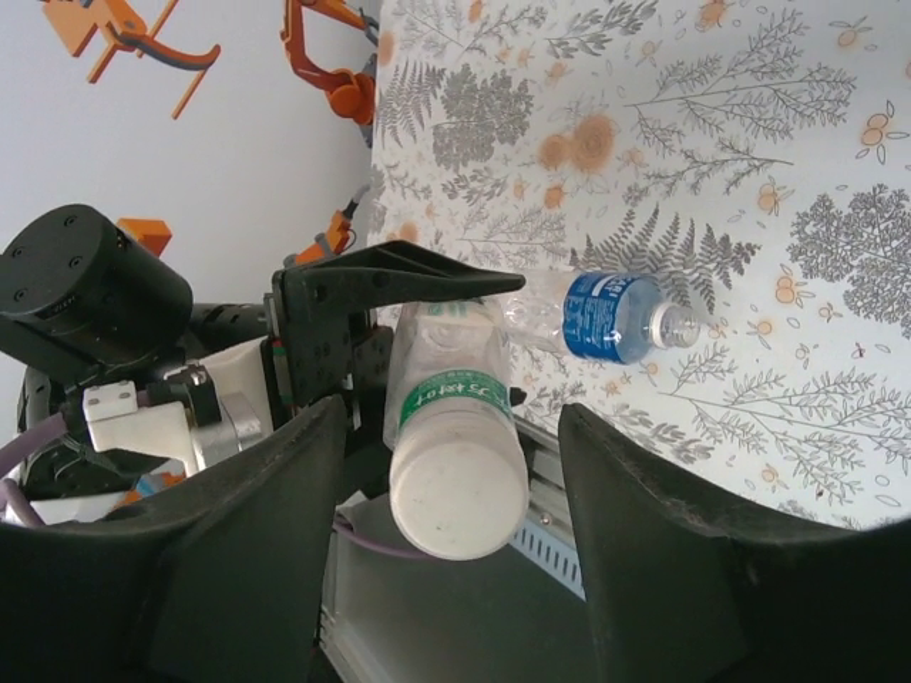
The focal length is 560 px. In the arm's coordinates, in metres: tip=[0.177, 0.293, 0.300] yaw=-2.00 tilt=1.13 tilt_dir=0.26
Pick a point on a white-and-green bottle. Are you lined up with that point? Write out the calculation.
White-and-green bottle: pixel (453, 456)
Going straight down, the gripper lands at: (858, 345)
Offset right in the picture ≈ -0.005 m
Offset up in the picture ≈ -0.015 m
Picture right, in the arm's axes = (cos(yaw), sin(yaw)) = (cos(-2.00), sin(-2.00)) = (-0.416, -0.909)
Picture up, in the arm's axes = (-sin(yaw), cos(yaw)) = (0.909, -0.416)
Move = offset right × picture right + offset up × picture up = -0.005 × (-0.416, -0.909) + (-0.015) × (0.909, -0.416) = (-0.012, 0.011) m
Goal = tip + move = (0.177, 0.293) + (-0.012, 0.011) = (0.165, 0.304) m
Distance to move = √((-0.012)² + 0.011²) = 0.016 m
Lined up (within 0.02 m)? 0.016 < 0.02, so yes
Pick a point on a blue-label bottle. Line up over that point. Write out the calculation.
Blue-label bottle: pixel (605, 318)
Going straight down, the gripper lands at: (858, 345)
Offset right in the picture ≈ -0.130 m
Offset up in the picture ≈ 0.012 m
Picture right, in the arm's axes = (cos(yaw), sin(yaw)) = (cos(-2.00), sin(-2.00)) = (-0.416, -0.909)
Picture up, in the arm's axes = (-sin(yaw), cos(yaw)) = (0.909, -0.416)
Move = offset right × picture right + offset up × picture up = -0.130 × (-0.416, -0.909) + 0.012 × (0.909, -0.416) = (0.065, 0.113) m
Goal = tip + move = (0.177, 0.293) + (0.065, 0.113) = (0.242, 0.406) m
Distance to move = √(0.065² + 0.113²) = 0.130 m
Already lined up (within 0.02 m)? 0.130 ≥ 0.02, so no
